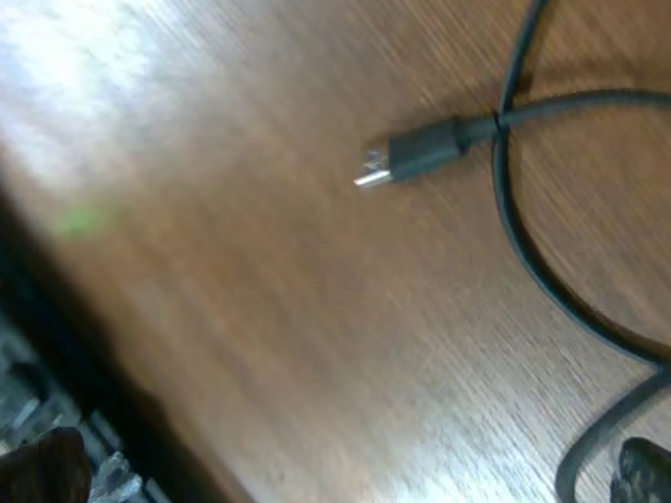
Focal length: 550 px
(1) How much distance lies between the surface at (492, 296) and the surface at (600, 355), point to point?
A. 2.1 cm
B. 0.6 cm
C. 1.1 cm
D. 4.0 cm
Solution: D
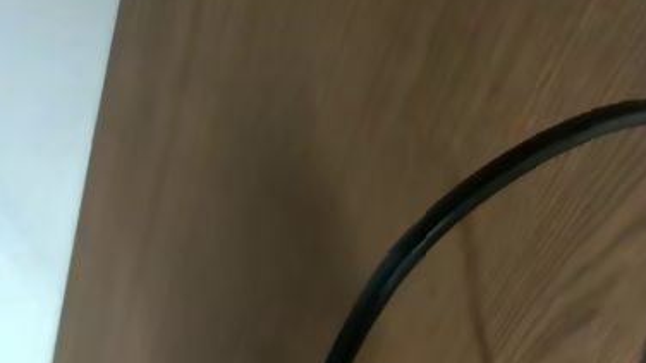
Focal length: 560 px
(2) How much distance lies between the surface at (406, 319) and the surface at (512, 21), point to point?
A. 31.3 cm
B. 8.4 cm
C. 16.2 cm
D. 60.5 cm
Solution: C
